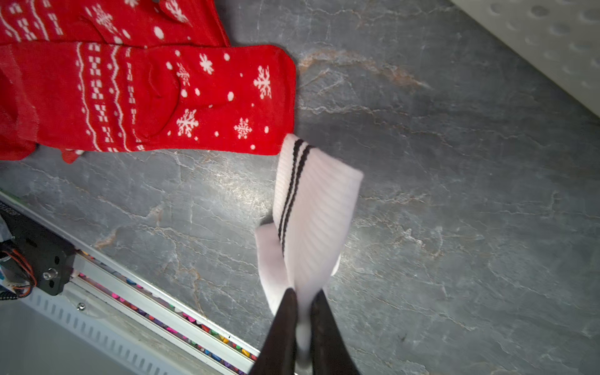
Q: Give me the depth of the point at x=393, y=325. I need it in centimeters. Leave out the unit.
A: 20.8
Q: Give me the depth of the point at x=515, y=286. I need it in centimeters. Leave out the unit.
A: 18.5
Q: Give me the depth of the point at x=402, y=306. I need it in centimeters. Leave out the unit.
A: 20.2
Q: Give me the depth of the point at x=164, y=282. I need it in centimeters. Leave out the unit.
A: 23.3
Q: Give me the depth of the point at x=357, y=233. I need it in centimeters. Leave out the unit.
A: 19.2
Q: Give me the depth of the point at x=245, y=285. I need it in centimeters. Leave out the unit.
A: 22.0
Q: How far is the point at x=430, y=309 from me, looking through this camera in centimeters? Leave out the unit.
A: 19.9
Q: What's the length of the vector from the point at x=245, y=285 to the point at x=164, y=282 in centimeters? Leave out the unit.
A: 9.4
